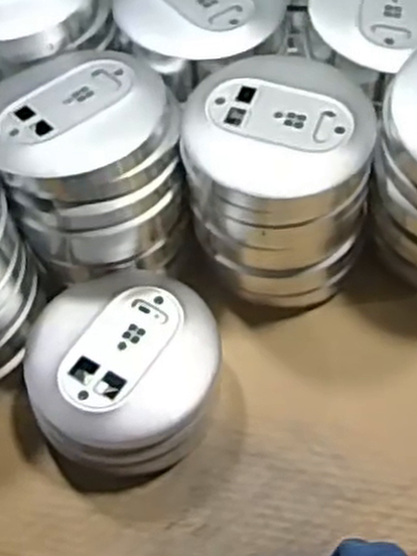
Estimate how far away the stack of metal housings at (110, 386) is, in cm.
56.7
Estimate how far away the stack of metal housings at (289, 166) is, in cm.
60.0
